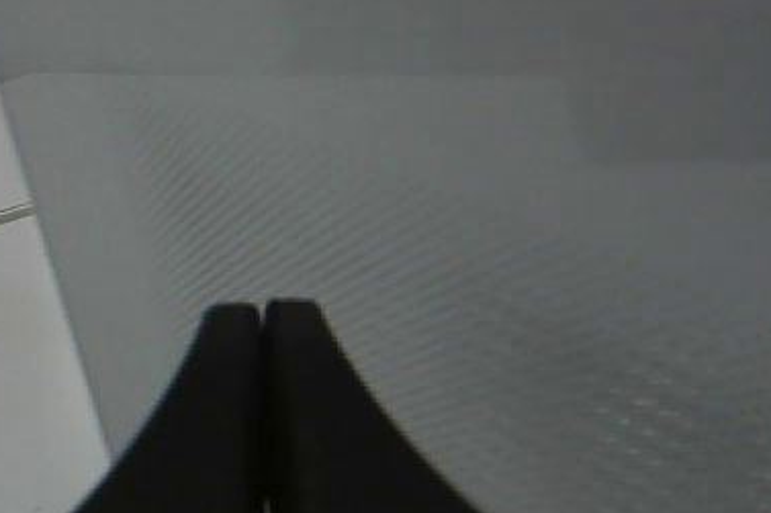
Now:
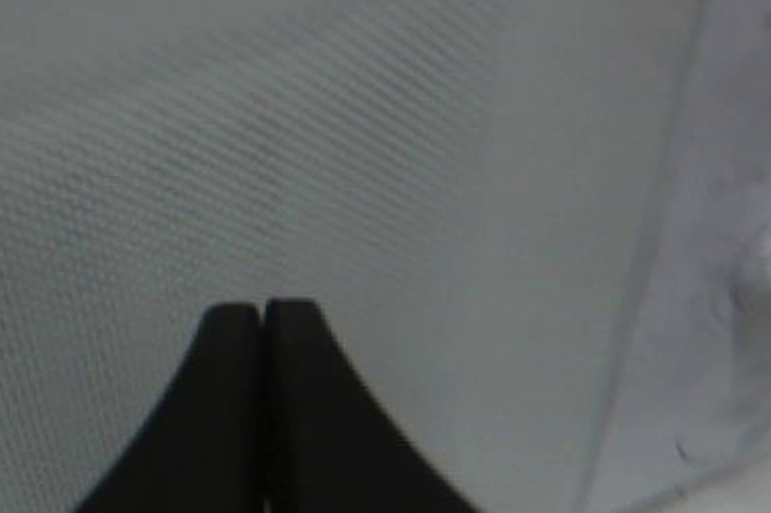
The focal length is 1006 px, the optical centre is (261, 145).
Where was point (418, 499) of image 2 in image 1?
on the gripper
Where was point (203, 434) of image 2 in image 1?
on the gripper
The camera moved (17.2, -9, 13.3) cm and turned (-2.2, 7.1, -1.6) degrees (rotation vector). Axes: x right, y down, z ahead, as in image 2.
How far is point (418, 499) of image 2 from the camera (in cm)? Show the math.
Same point in image 1: it moves with the camera, so can't triangulate
Depth ~ 7.8 cm
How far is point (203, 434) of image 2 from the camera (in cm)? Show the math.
Same point in image 1: it moves with the camera, so can't triangulate
Depth ~ 8.8 cm
